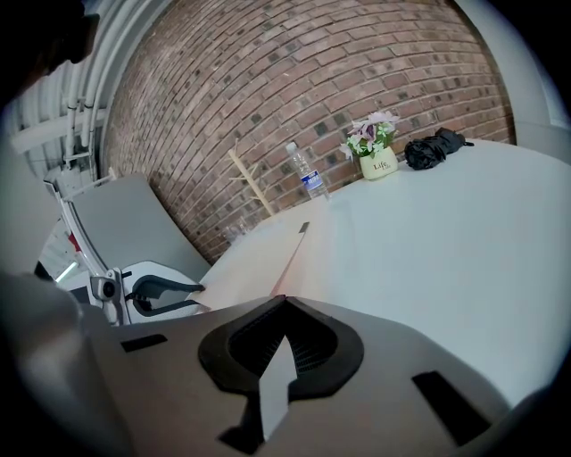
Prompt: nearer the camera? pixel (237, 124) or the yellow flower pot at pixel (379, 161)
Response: Between pixel (237, 124) and the yellow flower pot at pixel (379, 161), the lens is nearest to the yellow flower pot at pixel (379, 161).

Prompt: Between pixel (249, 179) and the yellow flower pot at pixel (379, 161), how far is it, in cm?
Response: Between the yellow flower pot at pixel (379, 161) and pixel (249, 179), the distance is 44.8 centimeters.

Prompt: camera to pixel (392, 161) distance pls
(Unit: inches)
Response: In this image, the depth of pixel (392, 161) is roughly 12.7 inches.

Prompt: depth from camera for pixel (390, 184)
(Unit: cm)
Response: In this image, the depth of pixel (390, 184) is roughly 30.5 centimeters.

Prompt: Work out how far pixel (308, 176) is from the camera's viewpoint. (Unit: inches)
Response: From where the picture was taken, pixel (308, 176) is about 16.0 inches away.

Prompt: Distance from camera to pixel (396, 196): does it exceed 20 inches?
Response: no

